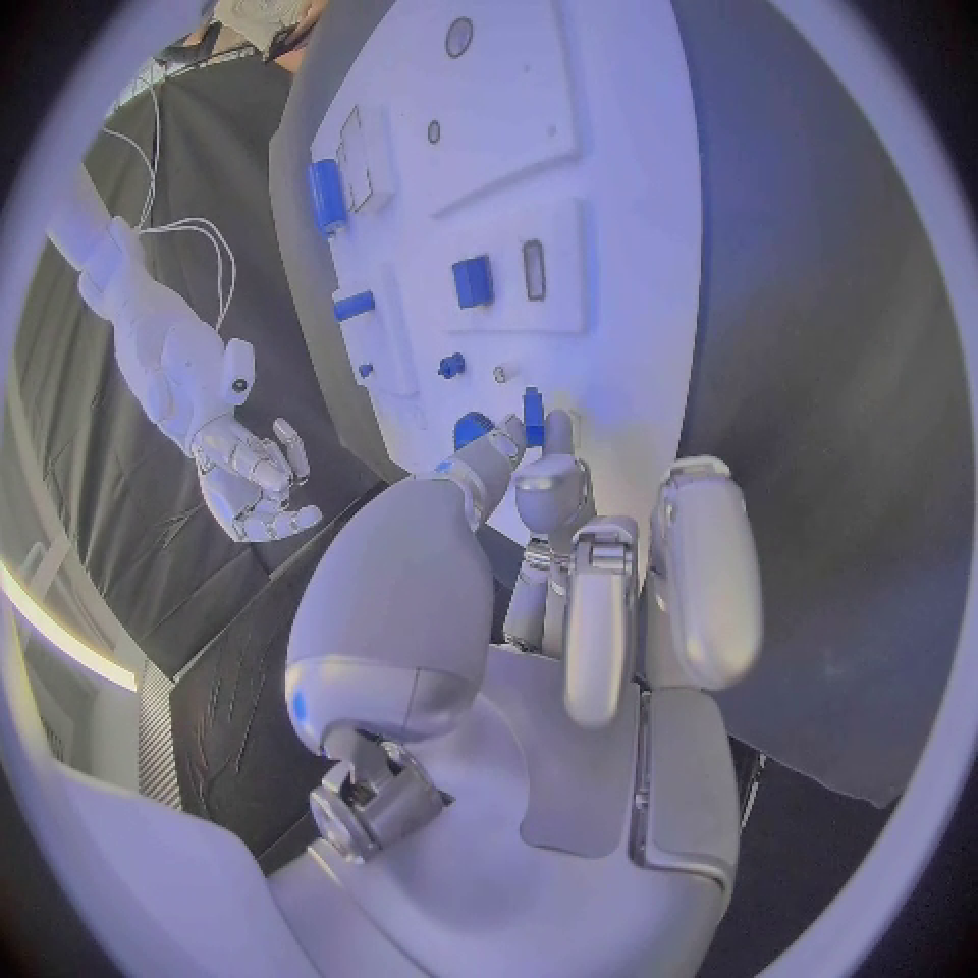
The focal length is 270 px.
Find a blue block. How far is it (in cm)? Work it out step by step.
Position in the image: (473, 276)
Edges: (470, 260), (477, 304)
Span in the image = √((477 - 470)² + (304 - 260)²) = 45 px
Actual span ≈ 2.0 cm
Depth = focal length × actual span / span in the image = 270 × 2.0 / 45 = 12.0 cm
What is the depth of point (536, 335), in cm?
14.3
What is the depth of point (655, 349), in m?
0.104
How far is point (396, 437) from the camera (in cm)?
35.1
